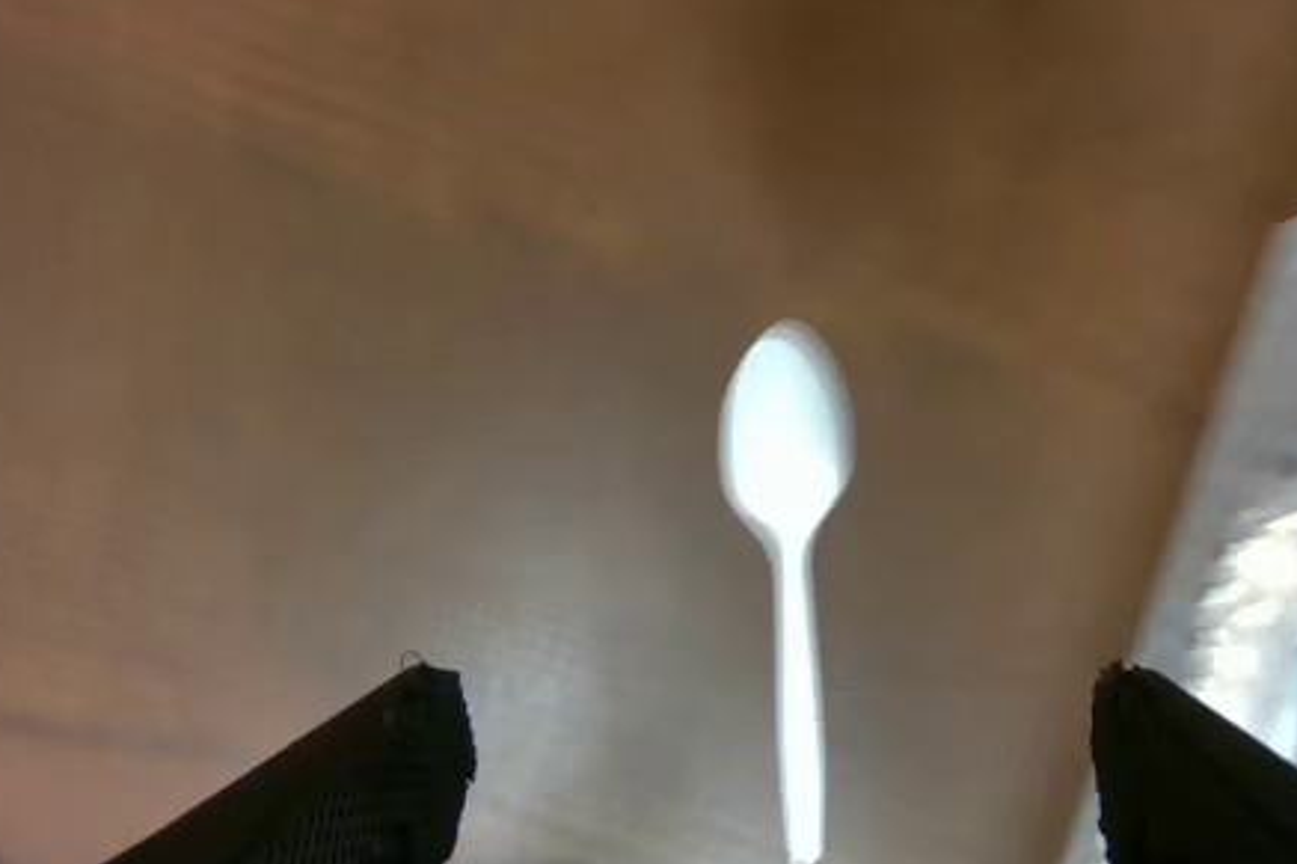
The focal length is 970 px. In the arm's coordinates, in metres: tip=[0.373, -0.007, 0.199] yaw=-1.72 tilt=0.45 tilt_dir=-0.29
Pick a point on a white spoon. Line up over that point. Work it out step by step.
White spoon: at (785, 402)
Where the gripper would land: (719, 476)
Offset right in the image ~ 0.020 m
Offset up in the image ~ 0.023 m
Image right, in the arm's axes = (cos(yaw), sin(yaw)) = (cos(-1.72), sin(-1.72)) = (-0.149, -0.989)
Image up, in the arm's axes = (-sin(yaw), cos(yaw)) = (0.989, -0.149)
Move = offset right * image right + offset up * image up = 0.020 * (-0.149, -0.989) + 0.023 * (0.989, -0.149) = (0.020, -0.023) m
Goal = tip + move = (0.373, -0.007) + (0.020, -0.023) = (0.393, -0.030) m
Length of the move = sqrt(0.020**2 + (-0.023)**2) = 0.030 m
Already lined up (within 0.02 m)? 0.030 >= 0.02, so no
